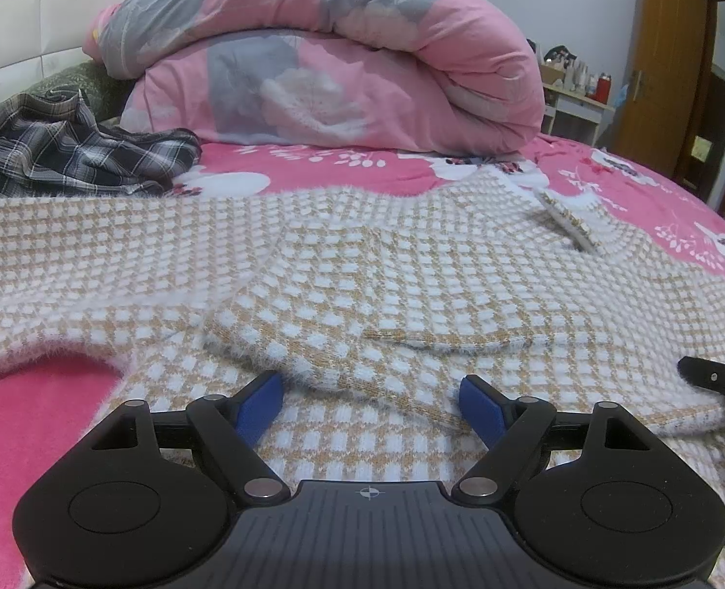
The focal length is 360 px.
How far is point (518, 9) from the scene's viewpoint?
1.509 m

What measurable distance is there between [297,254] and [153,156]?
8.67 inches

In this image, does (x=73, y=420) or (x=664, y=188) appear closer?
(x=73, y=420)

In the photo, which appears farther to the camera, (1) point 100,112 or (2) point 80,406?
(1) point 100,112

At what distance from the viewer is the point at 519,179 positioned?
44.6 centimetres

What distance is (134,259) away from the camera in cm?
21.4

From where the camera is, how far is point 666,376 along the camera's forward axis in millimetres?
155

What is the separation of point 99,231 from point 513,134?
536 mm

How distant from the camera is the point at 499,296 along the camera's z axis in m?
0.195

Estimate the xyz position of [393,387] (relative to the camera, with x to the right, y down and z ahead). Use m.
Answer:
(0.013, 0.038, 0.147)

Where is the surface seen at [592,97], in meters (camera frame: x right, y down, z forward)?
(1.257, -1.090, 1.495)

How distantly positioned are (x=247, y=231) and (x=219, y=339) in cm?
10.8

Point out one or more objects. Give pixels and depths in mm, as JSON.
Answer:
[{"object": "folded sleeve", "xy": [370, 332], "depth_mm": 168}]

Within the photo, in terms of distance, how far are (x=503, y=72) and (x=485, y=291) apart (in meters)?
0.354

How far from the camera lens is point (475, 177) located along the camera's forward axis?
1.122 ft

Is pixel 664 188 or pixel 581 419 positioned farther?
pixel 664 188

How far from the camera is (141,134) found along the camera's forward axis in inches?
13.04

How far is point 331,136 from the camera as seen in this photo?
45.0 centimetres
